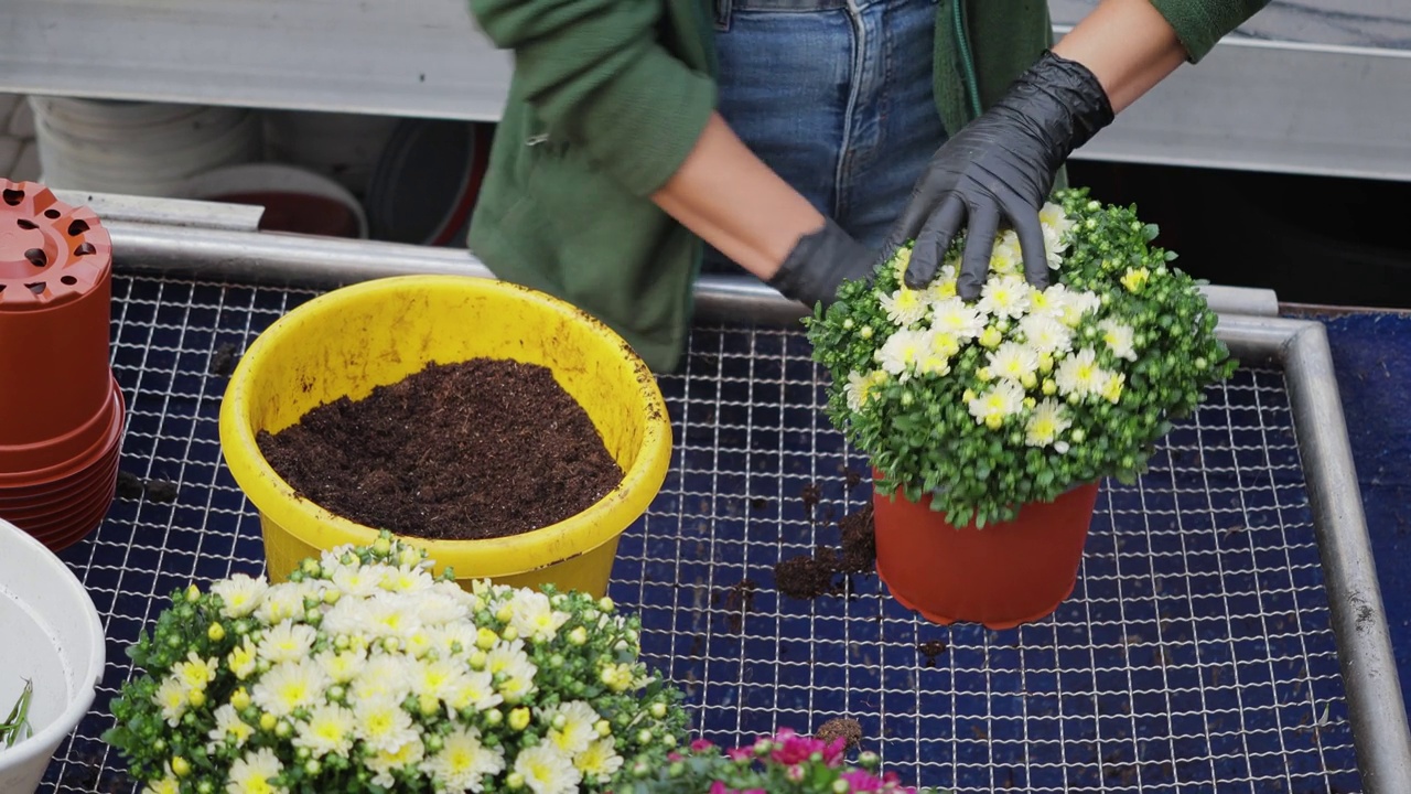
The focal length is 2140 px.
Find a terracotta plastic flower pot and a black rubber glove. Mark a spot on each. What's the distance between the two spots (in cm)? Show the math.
Terracotta plastic flower pot: pixel (983, 559), depth ≈ 151.4 cm
Black rubber glove: pixel (1002, 174), depth ≈ 151.4 cm
Difference in the image plane ≈ 27.3 cm
Depth difference = 151.4 - 151.4 = 0.0 cm
Distance = √(difference in the image plane² + depth difference²) = √(27.3² + 0.0²) = 27.3 cm
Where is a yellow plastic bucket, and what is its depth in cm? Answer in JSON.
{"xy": [407, 347], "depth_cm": 159.9}
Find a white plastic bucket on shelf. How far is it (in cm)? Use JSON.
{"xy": [137, 141], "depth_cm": 227.1}
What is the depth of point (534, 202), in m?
1.669
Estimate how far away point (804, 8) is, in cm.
159.3
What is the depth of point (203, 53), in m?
2.026
